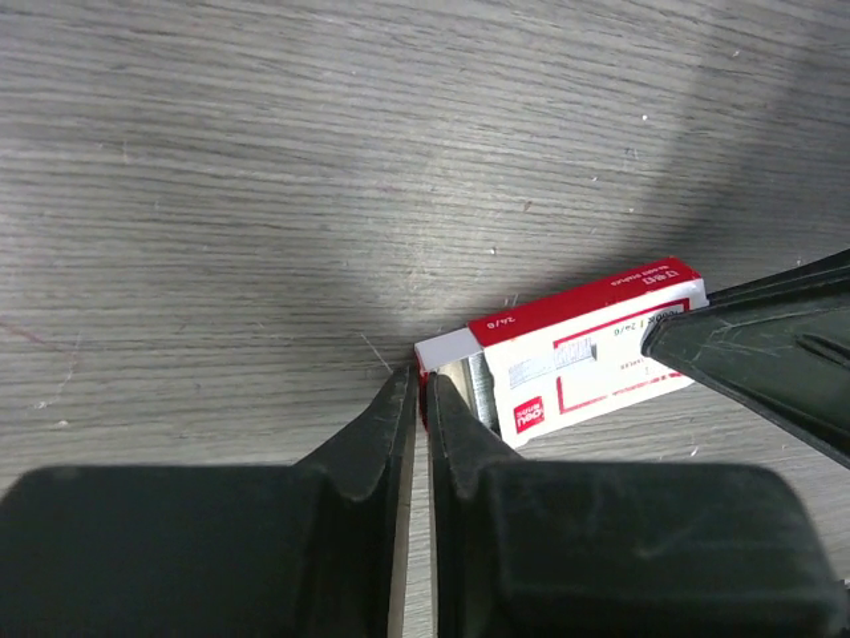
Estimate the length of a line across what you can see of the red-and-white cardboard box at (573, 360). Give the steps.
Physical size ≈ 4.0 cm
Edges: (550, 296), (593, 416)
Size in pixels = √((593 - 550)² + (416 - 296)²) = 127 px
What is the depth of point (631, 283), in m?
0.151
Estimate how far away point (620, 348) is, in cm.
15.1
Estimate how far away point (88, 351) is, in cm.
11.7
